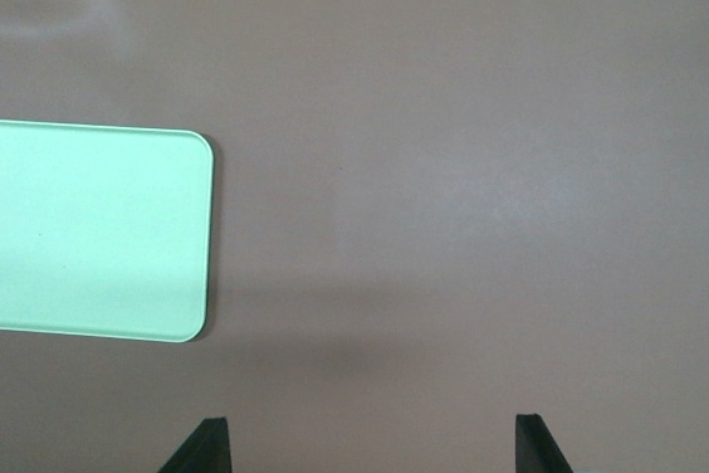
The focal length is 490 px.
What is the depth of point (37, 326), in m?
0.62
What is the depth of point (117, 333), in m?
0.62
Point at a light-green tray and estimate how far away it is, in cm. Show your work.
Pixel: (107, 205)
Edges: (96, 334), (108, 127)
Apparent span = √((108 - 96)² + (334 - 127)²) = 207 px
Physical span ≈ 26.5 cm
Depth = focal length × physical span / apparent span = 490 × 26.5 / 207 = 62.7 cm
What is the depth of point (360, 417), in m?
0.61
